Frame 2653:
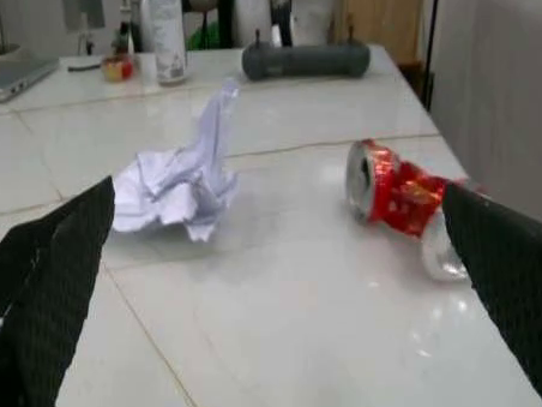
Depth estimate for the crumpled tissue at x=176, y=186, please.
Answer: The camera is 34.6 centimeters from the crumpled tissue at x=176, y=186.
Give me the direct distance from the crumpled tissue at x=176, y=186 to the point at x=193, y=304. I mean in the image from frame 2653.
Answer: Close to 9.2 centimeters.
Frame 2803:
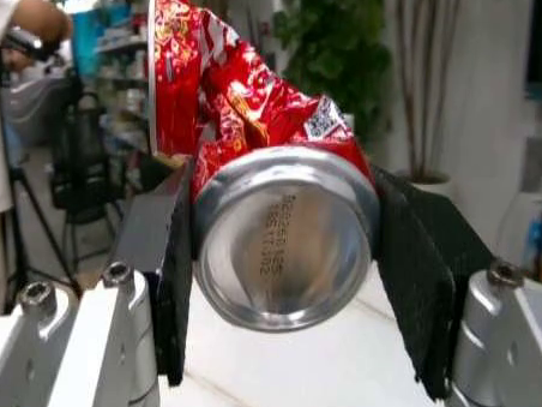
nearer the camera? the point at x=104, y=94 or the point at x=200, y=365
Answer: The point at x=200, y=365 is nearer.
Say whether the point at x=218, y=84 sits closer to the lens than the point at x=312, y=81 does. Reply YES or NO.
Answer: YES.
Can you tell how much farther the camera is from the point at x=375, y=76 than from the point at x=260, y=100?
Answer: Just about 269.3 centimeters.
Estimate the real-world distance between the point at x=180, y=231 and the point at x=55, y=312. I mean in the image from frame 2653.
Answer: I'd say 27.8 centimeters.
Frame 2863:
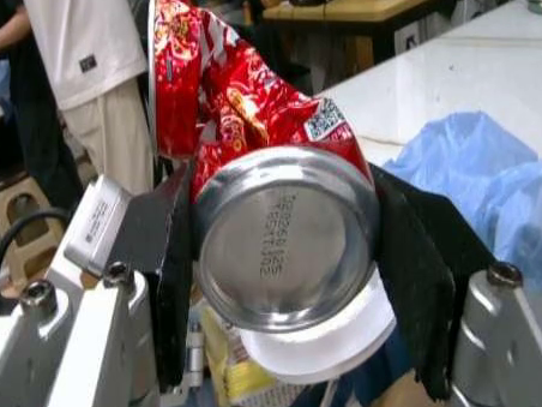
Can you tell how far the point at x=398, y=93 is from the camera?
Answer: I'd estimate 71.9 centimeters.
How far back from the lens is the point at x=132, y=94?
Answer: Approximately 121.1 centimeters.
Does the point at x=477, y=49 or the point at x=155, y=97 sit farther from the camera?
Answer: The point at x=477, y=49 lies farther out.
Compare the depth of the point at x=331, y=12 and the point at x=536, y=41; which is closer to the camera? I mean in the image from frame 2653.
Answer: Pretty sure it's the point at x=536, y=41.
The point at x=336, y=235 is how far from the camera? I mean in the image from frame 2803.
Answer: The point at x=336, y=235 sits about 11.6 centimeters away.
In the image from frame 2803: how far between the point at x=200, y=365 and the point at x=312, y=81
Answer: I'd say 240.8 centimeters.
